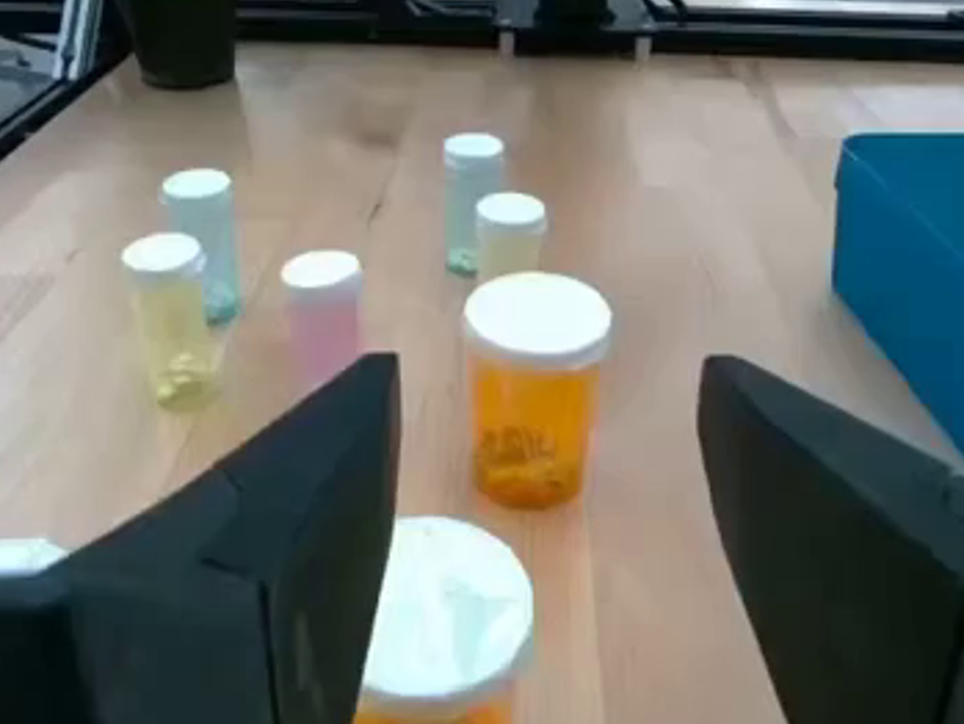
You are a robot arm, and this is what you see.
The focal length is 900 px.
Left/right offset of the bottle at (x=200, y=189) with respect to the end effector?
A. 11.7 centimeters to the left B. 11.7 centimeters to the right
A.
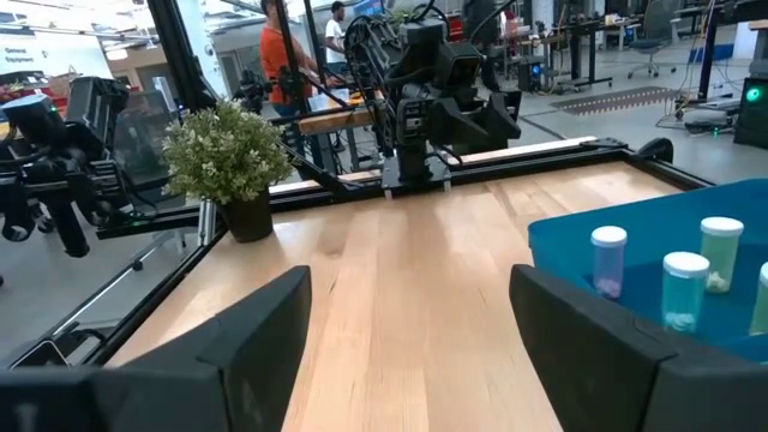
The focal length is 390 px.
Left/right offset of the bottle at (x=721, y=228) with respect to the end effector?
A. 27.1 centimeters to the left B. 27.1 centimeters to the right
B.
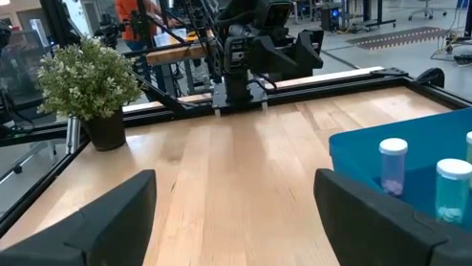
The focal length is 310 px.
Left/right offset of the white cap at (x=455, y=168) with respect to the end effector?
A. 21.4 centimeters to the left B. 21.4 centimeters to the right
B.
